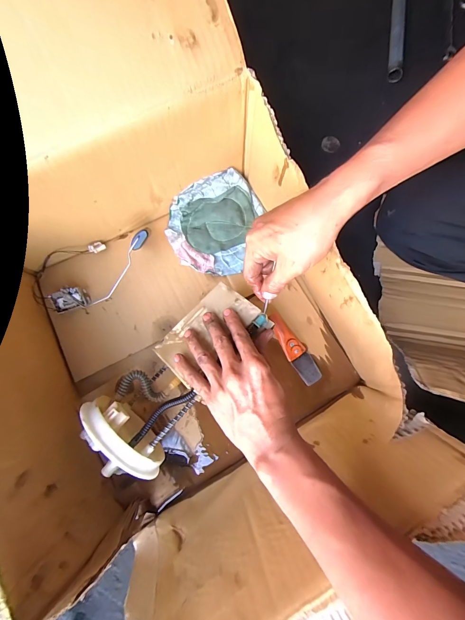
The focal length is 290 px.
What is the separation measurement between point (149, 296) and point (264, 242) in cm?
25.7

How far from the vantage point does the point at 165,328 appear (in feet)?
1.529

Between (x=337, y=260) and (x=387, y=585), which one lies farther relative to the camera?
(x=337, y=260)

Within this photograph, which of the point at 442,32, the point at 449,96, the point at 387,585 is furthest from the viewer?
the point at 442,32

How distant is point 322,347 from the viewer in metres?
0.464

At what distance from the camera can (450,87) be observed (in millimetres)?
223

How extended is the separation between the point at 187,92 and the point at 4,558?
488 millimetres

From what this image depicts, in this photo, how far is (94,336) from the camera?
18.37 inches

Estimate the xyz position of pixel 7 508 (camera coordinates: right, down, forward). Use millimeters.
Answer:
(-208, 184, 272)

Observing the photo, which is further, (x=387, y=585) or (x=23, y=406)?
(x=23, y=406)

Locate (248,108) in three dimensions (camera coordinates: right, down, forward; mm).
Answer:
(21, -261, 381)

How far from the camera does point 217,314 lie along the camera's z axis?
38.7 cm

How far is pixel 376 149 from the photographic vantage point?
0.241 metres

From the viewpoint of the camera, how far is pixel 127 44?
1.012 ft

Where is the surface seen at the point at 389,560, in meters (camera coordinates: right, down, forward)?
(0.112, 0.178, 0.208)

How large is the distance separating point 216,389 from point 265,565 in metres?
0.183

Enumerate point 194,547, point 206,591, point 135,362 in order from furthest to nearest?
point 135,362 > point 194,547 > point 206,591

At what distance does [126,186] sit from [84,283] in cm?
17.8

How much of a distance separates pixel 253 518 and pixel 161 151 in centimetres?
47.6

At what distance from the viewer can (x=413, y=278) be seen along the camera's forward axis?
1.613ft

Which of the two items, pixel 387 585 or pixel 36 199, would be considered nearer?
pixel 387 585

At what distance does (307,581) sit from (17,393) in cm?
40.0

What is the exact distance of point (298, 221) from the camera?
274 millimetres
